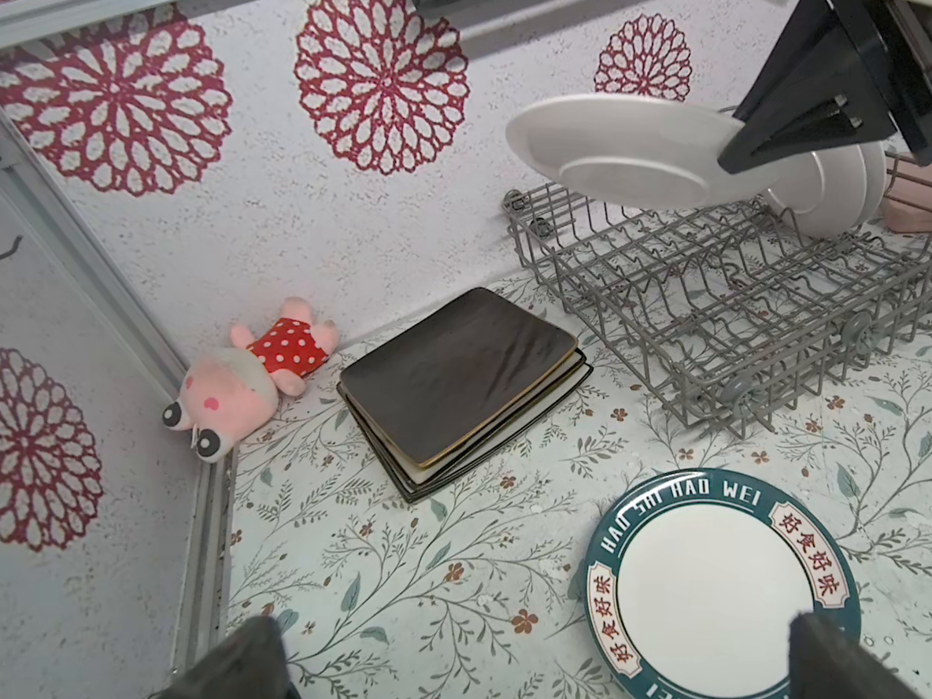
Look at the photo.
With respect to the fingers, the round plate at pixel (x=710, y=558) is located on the right.
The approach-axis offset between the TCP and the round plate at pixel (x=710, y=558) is 22 cm.
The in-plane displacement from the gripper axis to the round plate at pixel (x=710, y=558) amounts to 13 cm to the right and 22 cm down.
